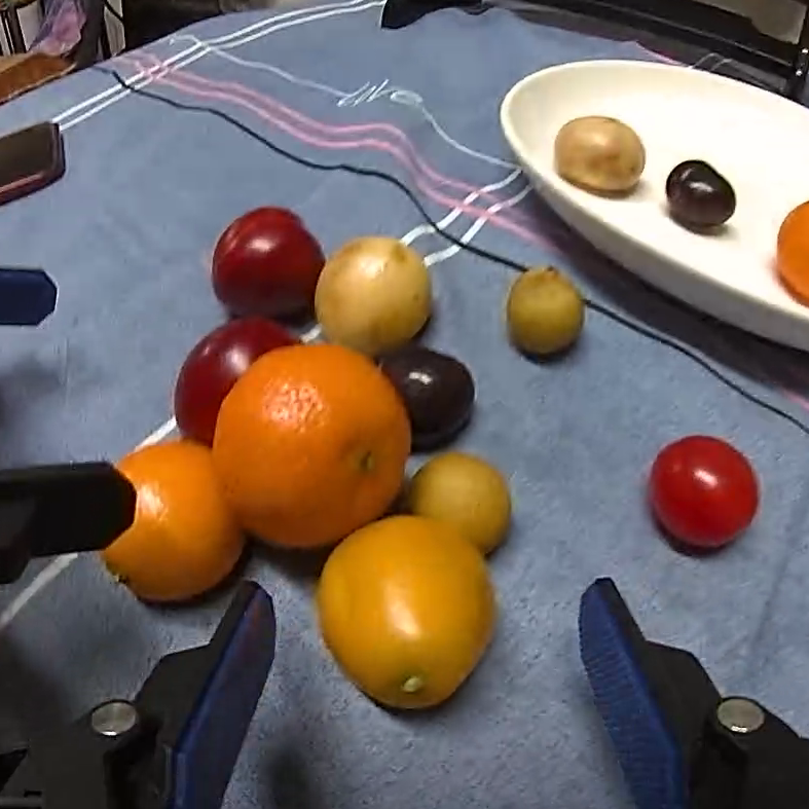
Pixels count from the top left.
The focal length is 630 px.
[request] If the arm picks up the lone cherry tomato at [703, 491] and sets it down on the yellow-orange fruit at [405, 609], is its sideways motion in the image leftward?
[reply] yes
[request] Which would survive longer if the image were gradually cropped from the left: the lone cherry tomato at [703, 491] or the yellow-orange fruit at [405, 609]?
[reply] the lone cherry tomato
